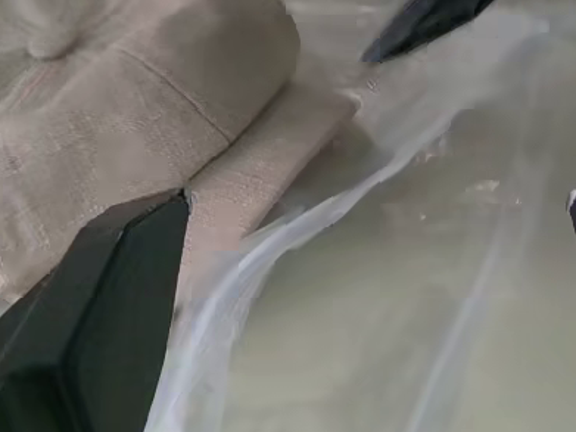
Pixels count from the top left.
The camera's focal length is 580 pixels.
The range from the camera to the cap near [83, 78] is 8 inches.
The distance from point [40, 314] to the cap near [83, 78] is 6 inches.
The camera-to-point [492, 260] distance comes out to 8 inches.
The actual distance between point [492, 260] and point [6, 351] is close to 7 inches.
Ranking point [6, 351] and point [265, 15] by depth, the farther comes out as point [265, 15].
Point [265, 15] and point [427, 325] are 5 inches apart.
